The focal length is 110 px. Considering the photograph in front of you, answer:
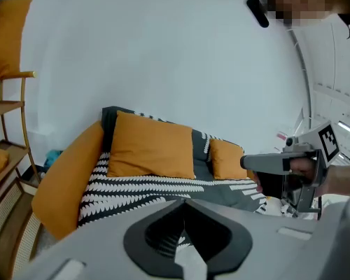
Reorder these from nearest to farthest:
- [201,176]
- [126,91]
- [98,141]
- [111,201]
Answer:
[111,201] < [98,141] < [126,91] < [201,176]

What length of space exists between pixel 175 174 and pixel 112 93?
67.3 centimetres

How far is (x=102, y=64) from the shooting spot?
0.531m

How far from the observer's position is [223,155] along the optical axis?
90.9cm

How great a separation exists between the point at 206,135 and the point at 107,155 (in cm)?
83.8

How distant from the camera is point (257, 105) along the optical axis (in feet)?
3.595

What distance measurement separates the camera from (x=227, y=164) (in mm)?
881

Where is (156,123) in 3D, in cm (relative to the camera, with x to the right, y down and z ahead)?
(-11.4, -10.5, 66.7)

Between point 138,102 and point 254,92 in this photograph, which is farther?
point 254,92

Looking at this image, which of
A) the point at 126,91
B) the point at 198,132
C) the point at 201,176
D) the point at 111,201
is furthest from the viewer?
the point at 198,132

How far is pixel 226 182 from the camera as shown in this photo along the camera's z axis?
2.598ft

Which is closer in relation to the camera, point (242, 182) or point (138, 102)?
point (138, 102)

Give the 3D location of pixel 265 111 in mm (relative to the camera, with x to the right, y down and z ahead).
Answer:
(1287, -436, 1193)

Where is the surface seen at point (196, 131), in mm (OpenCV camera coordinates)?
(192, -74, 938)

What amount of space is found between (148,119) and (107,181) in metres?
0.424

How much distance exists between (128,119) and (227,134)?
1.001 meters

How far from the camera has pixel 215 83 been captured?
828 mm

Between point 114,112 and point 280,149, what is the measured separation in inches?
88.68

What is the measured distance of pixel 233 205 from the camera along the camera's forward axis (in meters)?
0.574

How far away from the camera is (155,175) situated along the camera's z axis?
0.606 m

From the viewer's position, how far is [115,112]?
0.636 metres

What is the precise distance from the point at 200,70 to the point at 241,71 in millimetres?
478

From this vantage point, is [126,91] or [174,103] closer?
[126,91]
